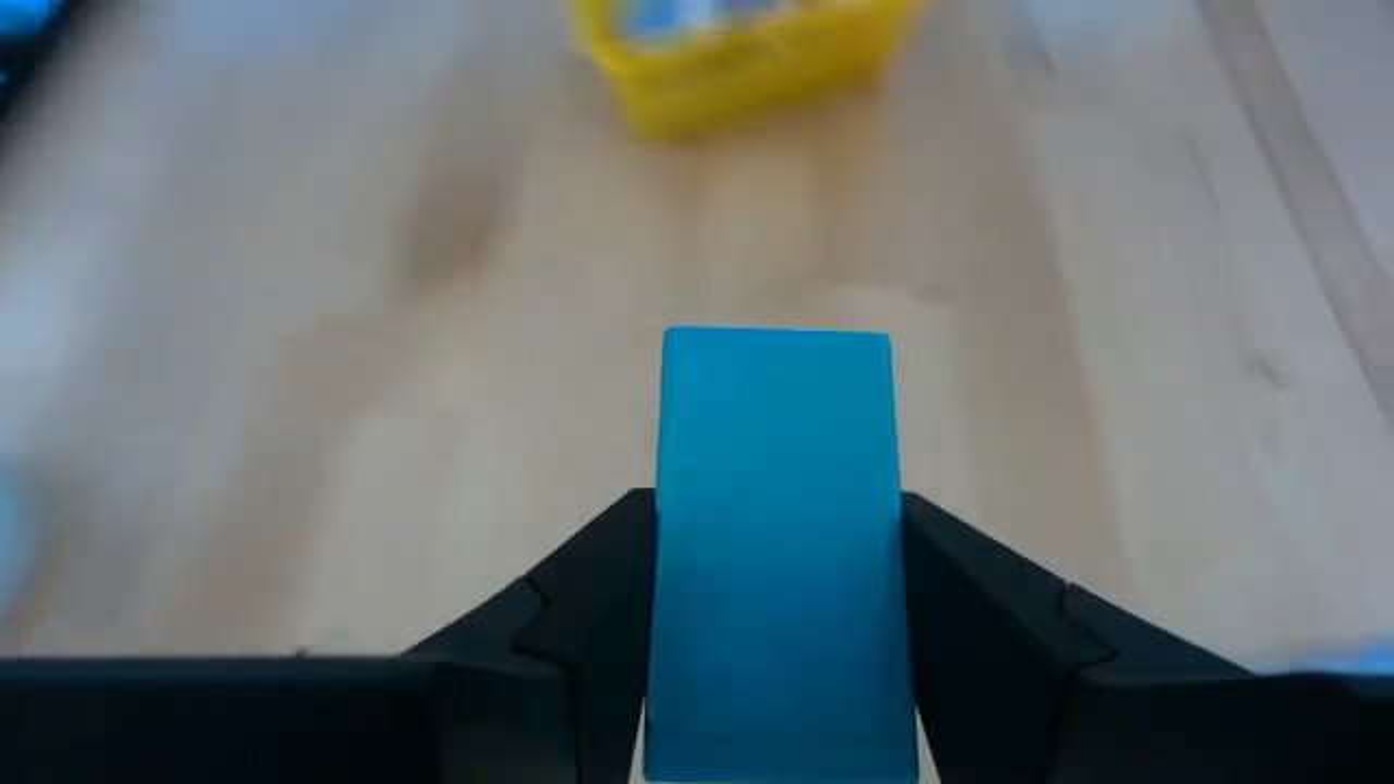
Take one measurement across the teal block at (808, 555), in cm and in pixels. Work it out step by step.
Actual size ~ 3.1 cm
Endpoints: (658, 555), (900, 555)
Size in the image = 900 - 658 = 242 px
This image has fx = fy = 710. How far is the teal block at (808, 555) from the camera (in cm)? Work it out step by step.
Distance from the camera = focal length * actual size / size in the image = 710 * 3.1 / 242 = 9.1 cm
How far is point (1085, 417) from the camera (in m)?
0.247
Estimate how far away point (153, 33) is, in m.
0.408
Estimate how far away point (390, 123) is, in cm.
35.3
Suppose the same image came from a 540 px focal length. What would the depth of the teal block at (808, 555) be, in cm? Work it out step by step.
Distance from the camera = focal length * actual size / size in the image = 540 * 3.1 / 242 = 6.9 cm
